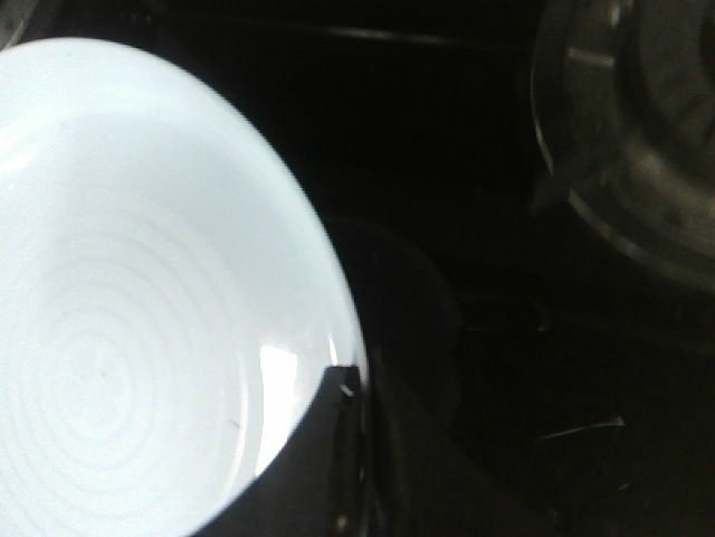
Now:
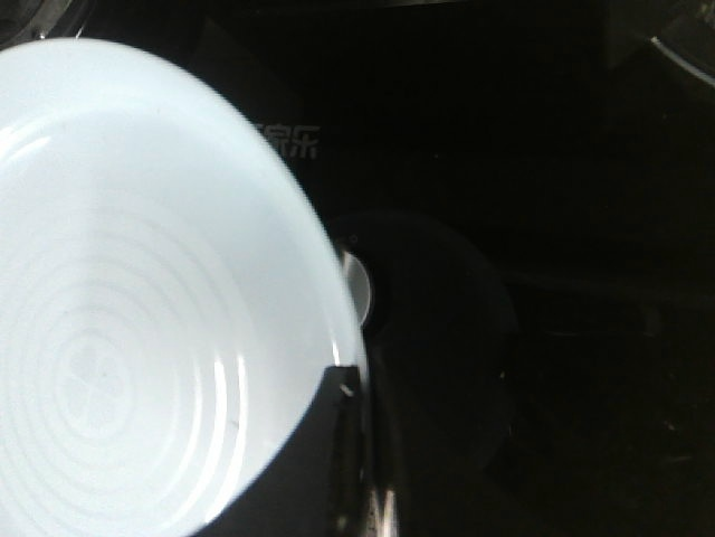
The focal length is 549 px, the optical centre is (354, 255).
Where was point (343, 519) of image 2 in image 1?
on the gripper
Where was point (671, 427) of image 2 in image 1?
[556, 511]
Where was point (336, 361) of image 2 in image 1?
moved
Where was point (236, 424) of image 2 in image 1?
moved
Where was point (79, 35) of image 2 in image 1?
hidden
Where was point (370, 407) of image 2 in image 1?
on the gripper
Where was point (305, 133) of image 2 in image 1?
hidden
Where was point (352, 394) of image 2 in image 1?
on the gripper
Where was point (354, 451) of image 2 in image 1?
on the gripper
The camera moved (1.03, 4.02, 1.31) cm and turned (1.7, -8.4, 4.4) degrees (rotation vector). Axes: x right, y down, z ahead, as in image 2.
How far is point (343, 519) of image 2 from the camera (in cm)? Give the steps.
Same point in image 1: it moves with the camera, so can't triangulate
Estimated depth ~ 6.4 cm
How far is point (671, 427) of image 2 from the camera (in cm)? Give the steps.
Same point in image 1: (556, 511)
Lens distortion: small
Without the rotation = (556, 511) rotated by (-1.7, 8.4, -4.4) degrees = (679, 530)
Disparity in y = 530 - 427 = 103 px
Pixels from centre = 530 - 255 = 275 px
Depth = (focal length * move down - pixels from centre * move ahead) / disparity = (549 * 4.02 - 275 * 1.31) / 103 = (2206.98 - 360.25) / 103 = 1846.73 / 103 = 17.9 cm
